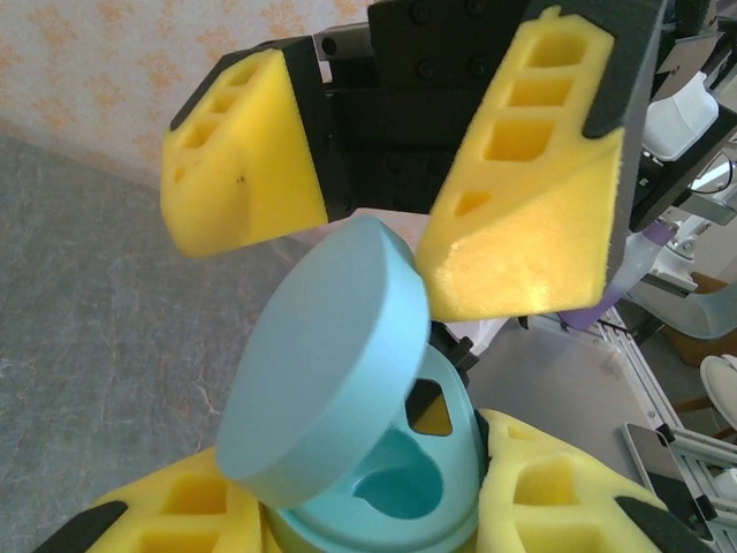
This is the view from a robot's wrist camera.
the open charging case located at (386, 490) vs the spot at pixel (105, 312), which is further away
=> spot at pixel (105, 312)
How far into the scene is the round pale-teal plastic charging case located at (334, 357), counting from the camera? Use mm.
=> 63
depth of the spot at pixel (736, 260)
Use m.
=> 2.291
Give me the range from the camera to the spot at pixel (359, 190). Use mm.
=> 172
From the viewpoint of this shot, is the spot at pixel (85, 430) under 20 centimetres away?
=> no
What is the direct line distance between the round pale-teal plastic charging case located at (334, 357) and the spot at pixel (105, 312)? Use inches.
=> 20.4
